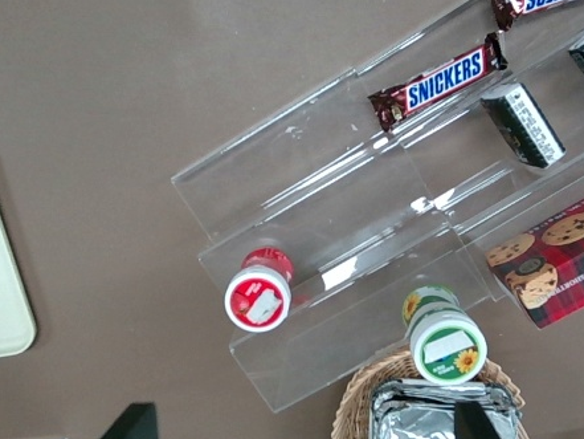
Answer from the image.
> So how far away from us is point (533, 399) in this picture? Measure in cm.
Approximately 60.7 centimetres.
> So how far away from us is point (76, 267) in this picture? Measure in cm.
Approximately 61.4 centimetres.
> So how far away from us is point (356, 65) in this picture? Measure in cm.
Approximately 53.8 centimetres.
